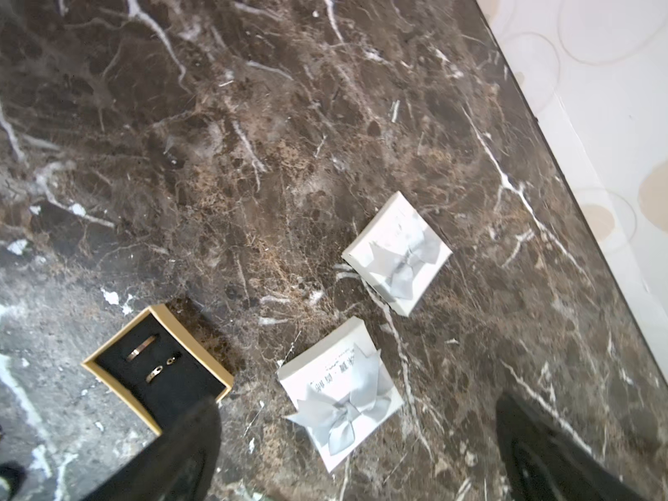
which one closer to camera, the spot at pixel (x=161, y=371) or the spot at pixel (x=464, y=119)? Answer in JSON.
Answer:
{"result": "spot at pixel (x=161, y=371)"}
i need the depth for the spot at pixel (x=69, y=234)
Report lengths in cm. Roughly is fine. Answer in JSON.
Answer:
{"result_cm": 21}
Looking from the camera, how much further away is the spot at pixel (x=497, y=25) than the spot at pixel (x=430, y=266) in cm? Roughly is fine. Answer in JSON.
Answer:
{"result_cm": 13}
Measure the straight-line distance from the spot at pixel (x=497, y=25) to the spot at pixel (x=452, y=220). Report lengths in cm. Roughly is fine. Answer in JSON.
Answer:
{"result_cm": 29}
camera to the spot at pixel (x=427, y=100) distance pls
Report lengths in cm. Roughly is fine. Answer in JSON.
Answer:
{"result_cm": 31}
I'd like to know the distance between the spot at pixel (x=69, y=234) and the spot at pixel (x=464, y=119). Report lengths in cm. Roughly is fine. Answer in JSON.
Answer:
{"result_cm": 38}
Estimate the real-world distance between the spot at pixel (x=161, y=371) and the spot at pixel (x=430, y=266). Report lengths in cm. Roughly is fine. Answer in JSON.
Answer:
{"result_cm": 22}
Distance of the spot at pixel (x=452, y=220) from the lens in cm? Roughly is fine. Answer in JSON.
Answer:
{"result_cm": 30}
